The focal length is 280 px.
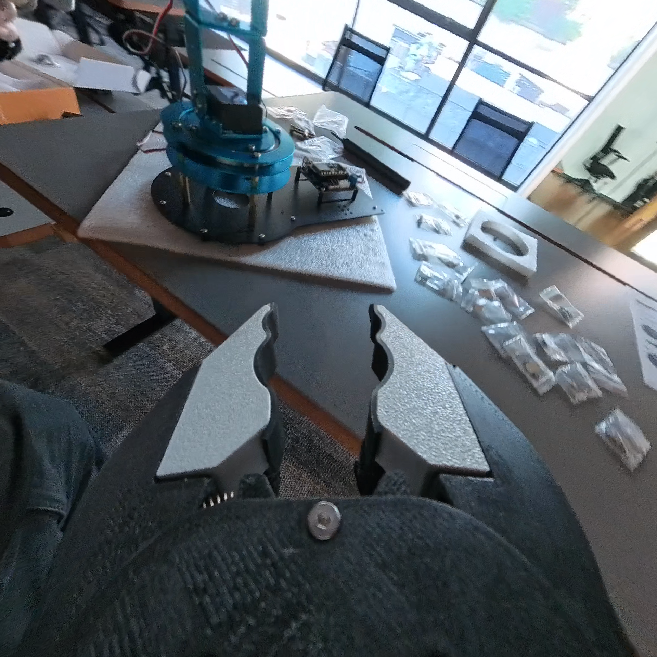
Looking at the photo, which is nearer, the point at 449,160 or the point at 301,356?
the point at 301,356

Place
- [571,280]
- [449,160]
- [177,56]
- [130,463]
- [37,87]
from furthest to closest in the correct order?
[177,56] → [37,87] → [449,160] → [571,280] → [130,463]

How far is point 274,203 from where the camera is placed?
0.340 meters

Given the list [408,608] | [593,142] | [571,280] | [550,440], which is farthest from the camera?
[593,142]

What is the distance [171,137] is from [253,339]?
23.6 centimetres

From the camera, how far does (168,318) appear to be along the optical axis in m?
1.354

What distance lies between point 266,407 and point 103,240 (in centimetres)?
27.0

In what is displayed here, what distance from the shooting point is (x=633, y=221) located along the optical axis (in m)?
2.727

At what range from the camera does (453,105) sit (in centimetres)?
291.0

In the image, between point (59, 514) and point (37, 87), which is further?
point (37, 87)

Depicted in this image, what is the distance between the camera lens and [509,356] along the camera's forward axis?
0.315 meters

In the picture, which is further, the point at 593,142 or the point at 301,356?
the point at 593,142

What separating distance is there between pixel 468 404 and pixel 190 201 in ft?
1.078

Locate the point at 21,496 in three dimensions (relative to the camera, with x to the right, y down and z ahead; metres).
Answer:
(-0.301, 0.164, 0.271)

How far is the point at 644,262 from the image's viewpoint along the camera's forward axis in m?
2.803

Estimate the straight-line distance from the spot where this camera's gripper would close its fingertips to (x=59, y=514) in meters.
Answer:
0.381

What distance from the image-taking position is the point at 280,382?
22.3 cm

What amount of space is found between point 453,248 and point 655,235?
3.783 metres

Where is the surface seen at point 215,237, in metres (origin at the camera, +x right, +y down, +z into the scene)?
(-0.112, -0.090, 0.273)

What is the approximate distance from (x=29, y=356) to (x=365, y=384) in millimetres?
1501

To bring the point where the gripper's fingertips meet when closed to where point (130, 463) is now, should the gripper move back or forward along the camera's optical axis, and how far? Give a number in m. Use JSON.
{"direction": "back", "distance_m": 0.090}

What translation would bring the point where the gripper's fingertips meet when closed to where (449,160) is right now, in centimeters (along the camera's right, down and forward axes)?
(29.8, -39.9, 52.3)

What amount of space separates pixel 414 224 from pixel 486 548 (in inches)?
17.72

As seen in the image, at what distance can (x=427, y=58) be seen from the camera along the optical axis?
2.796 metres

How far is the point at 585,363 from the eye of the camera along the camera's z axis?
1.132ft

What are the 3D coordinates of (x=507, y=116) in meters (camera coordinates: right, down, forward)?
(1.265, -1.498, 1.947)

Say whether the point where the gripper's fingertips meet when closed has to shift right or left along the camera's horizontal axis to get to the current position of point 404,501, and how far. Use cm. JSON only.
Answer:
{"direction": "right", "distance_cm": 1.6}
